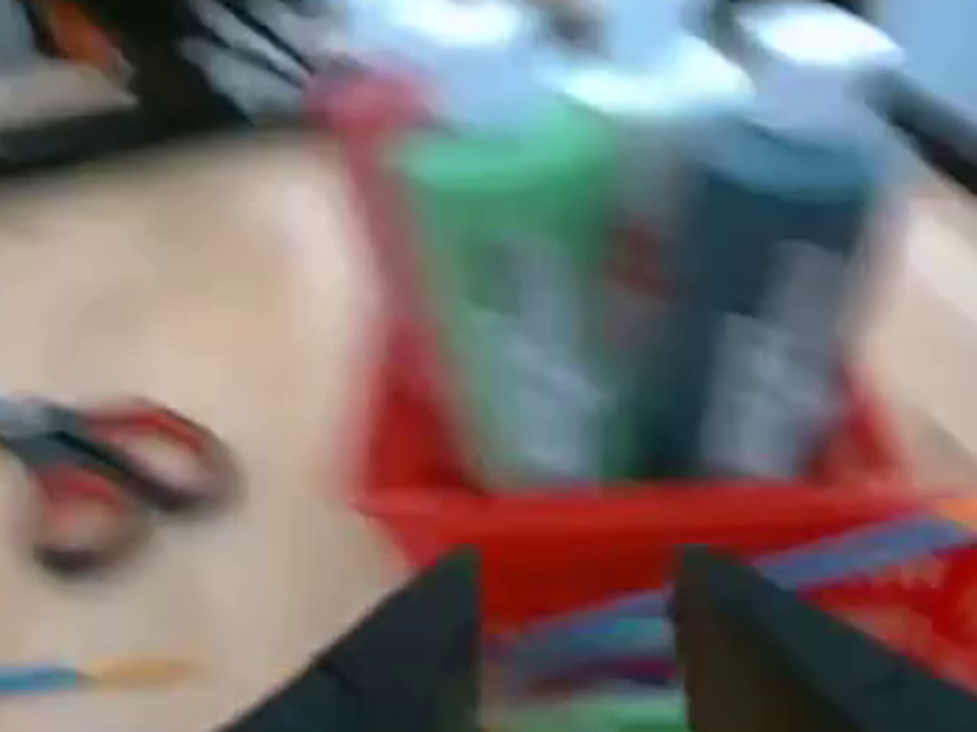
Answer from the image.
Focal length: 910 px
> Camera view: the red scissors left or right of the gripper?
(A) left
(B) right
(A) left
> How far must you still advance to be level with the red scissors?
(A) 20.5 centimeters
(B) 35.3 centimeters
(A) 20.5 centimeters
